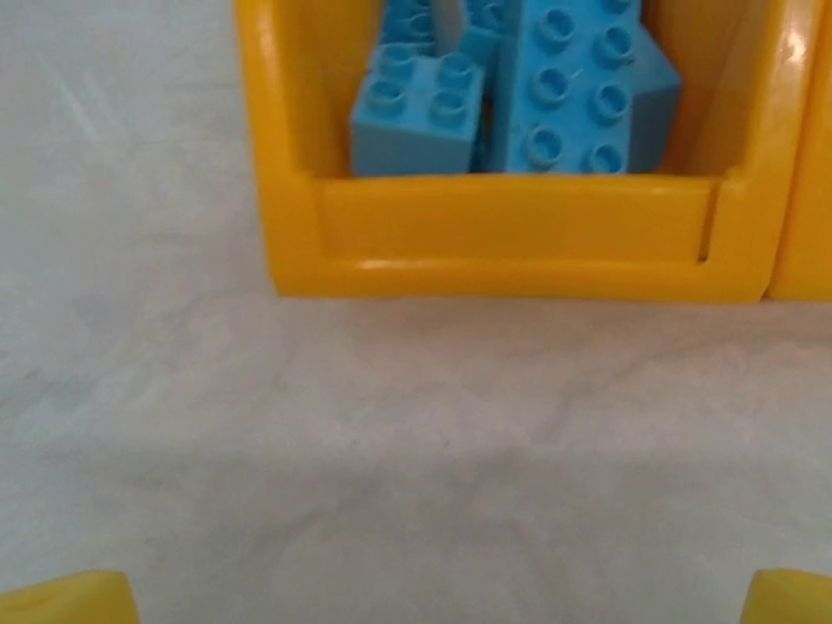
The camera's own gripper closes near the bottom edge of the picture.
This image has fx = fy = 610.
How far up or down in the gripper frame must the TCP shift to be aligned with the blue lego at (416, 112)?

Up by 0.06 m.

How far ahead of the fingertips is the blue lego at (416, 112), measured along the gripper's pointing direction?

0.10 m.

